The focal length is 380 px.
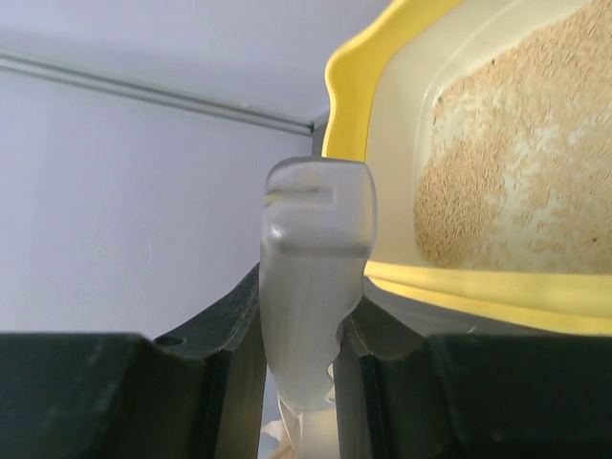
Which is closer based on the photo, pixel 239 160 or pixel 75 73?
pixel 75 73

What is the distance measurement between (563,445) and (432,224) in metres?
0.429

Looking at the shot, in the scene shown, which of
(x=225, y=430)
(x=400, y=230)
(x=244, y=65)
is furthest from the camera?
(x=244, y=65)

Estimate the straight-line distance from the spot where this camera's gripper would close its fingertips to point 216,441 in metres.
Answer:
0.086

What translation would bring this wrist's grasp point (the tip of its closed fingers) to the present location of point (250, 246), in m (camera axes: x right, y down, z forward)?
(-0.120, 0.019, 0.654)

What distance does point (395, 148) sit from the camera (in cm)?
46.4

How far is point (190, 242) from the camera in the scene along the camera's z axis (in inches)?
29.56

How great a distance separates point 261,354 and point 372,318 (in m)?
0.038

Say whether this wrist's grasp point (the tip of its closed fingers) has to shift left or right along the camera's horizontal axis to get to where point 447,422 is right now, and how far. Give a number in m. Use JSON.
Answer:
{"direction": "right", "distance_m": 0.016}

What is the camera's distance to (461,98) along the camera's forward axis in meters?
0.424

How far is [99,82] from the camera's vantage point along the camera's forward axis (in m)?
0.670

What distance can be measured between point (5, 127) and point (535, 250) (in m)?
0.792

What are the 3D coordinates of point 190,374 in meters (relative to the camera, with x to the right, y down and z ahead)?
(-0.014, 0.018, 0.046)

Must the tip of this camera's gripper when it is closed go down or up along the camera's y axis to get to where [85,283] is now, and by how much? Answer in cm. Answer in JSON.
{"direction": "down", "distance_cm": 8.1}

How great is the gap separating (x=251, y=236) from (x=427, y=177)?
0.445 meters

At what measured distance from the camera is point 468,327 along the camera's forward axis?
391 mm

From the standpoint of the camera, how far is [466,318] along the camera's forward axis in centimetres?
39.5

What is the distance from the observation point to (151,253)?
72.0cm

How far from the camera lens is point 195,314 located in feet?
2.473

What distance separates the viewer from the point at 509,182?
360mm

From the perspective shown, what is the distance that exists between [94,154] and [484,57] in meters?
0.646

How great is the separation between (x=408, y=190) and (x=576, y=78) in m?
0.203

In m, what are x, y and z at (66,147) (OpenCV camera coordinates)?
(-0.430, -0.145, 0.661)

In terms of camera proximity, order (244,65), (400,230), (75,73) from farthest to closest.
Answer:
(75,73), (244,65), (400,230)

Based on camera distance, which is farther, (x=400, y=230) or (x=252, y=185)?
(x=252, y=185)

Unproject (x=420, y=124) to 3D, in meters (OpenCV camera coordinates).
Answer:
(0.142, -0.131, 0.468)

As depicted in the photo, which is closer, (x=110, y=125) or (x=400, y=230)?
(x=400, y=230)
